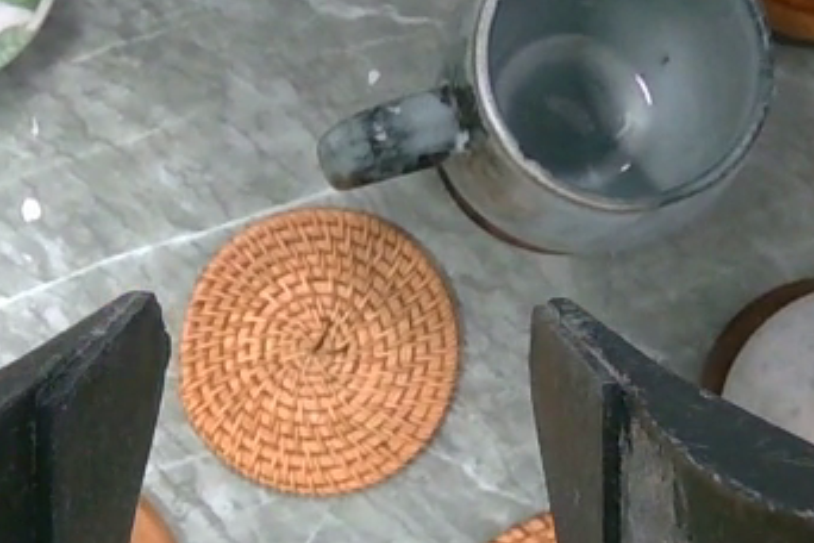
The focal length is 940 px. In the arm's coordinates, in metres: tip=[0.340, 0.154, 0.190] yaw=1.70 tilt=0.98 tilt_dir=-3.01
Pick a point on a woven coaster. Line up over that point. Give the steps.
Woven coaster: at (320, 348)
Where the gripper would land: (376, 298)
Offset right in the picture ≈ -0.019 m
Offset up in the picture ≈ -0.018 m
Picture right, in the arm's axes = (cos(yaw), sin(yaw)) = (cos(1.70), sin(1.70)) = (-0.129, 0.992)
Picture up, in the arm's axes = (-sin(yaw), cos(yaw)) = (-0.992, -0.129)
Move = offset right × picture right + offset up × picture up = -0.019 × (-0.129, 0.992) + (-0.018) × (-0.992, -0.129) = (0.020, -0.017) m
New position = tip + move = (0.340, 0.154) + (0.020, -0.017) = (0.360, 0.137) m
Distance to move = √(0.020² + (-0.017)²) = 0.026 m
Lined up before the move (within 0.02 m)? 0.026 ≥ 0.02, so no
